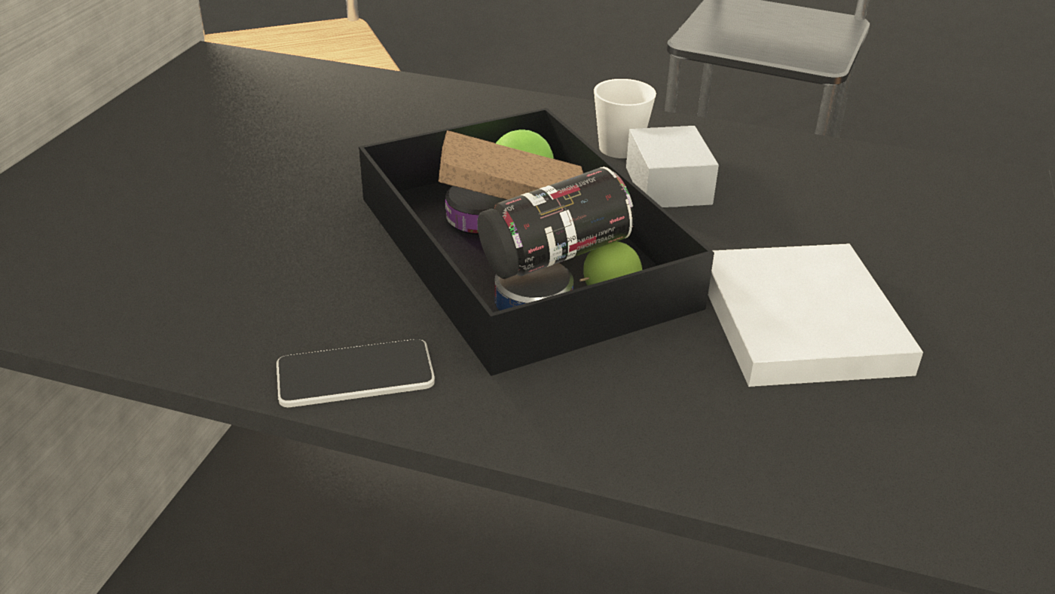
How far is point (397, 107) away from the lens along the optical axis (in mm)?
1509

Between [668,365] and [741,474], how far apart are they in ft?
0.524

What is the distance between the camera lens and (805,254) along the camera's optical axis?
3.785ft

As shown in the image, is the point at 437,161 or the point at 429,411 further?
the point at 437,161

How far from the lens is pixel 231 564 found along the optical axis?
1772 mm

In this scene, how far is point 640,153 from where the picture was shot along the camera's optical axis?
50.90 inches

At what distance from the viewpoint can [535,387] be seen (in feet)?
3.314

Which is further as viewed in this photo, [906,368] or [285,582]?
[285,582]

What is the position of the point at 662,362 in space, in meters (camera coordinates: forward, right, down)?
(1.045, 0.138, 0.067)

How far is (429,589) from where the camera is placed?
1737 mm

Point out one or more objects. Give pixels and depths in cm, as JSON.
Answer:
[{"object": "phone", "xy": [353, 372], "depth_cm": 101.0}, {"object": "box", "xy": [498, 167], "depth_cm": 114.8}]

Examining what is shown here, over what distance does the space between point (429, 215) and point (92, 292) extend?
1.295 feet

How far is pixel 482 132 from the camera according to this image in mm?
1316

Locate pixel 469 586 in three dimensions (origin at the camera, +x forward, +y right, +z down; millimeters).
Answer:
(1743, -100, 494)

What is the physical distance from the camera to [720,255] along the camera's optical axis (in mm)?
1149

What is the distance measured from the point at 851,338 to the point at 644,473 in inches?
10.83

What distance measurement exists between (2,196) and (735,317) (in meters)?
0.915

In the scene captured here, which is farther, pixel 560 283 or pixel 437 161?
pixel 437 161
